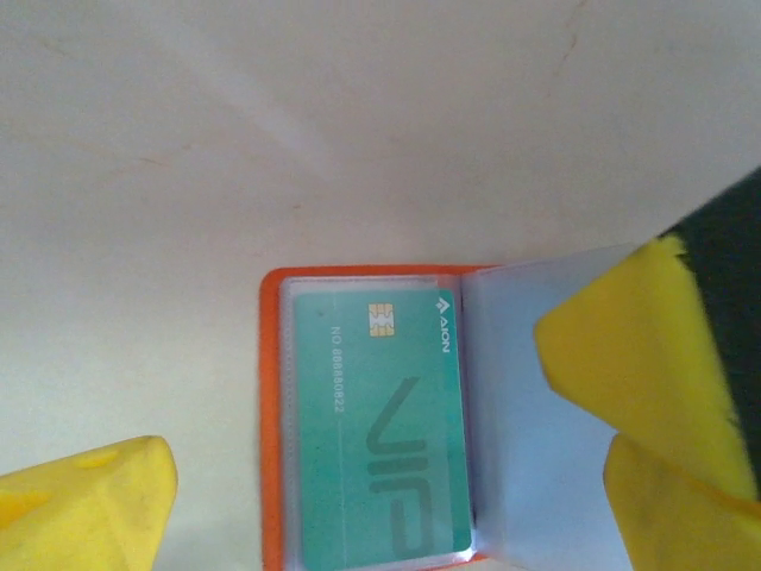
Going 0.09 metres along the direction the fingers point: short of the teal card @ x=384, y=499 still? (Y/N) N
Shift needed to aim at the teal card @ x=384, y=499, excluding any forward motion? 0.001 metres to the left, then 0.058 metres down
